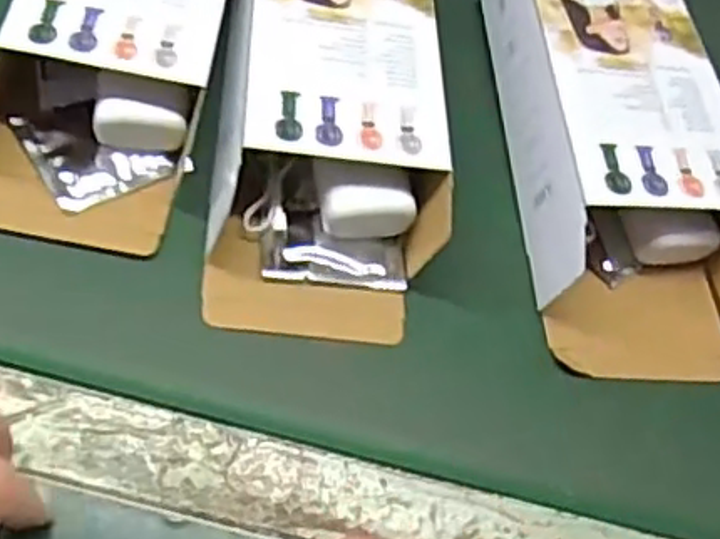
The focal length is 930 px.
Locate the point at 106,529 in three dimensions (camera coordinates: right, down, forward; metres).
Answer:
(-0.095, 0.097, 0.349)

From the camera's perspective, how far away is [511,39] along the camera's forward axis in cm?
51.9

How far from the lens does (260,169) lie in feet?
1.504

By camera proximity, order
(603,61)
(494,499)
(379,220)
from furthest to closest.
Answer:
(603,61) > (379,220) > (494,499)

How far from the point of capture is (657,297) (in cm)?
47.9

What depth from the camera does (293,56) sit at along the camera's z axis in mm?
448

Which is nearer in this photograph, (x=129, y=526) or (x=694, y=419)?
(x=129, y=526)

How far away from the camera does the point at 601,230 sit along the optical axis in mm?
491

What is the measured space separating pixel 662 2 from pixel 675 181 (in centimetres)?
13.1

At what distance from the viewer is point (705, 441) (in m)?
0.471

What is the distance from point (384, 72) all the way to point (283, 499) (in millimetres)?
207

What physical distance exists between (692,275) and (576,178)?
9.2 centimetres

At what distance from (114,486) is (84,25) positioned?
211mm

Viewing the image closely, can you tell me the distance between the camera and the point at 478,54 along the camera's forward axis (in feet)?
1.806

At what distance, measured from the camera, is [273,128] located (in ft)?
1.382

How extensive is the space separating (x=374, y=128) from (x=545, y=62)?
0.362 feet

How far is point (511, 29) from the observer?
51.9 centimetres

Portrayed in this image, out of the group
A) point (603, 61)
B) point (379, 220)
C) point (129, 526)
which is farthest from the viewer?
point (603, 61)

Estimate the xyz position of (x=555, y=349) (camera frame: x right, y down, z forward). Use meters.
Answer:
(0.092, 0.037, 0.450)

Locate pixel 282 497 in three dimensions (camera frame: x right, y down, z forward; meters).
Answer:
(-0.032, 0.092, 0.380)

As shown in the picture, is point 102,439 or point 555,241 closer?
point 102,439

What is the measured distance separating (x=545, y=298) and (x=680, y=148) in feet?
0.337
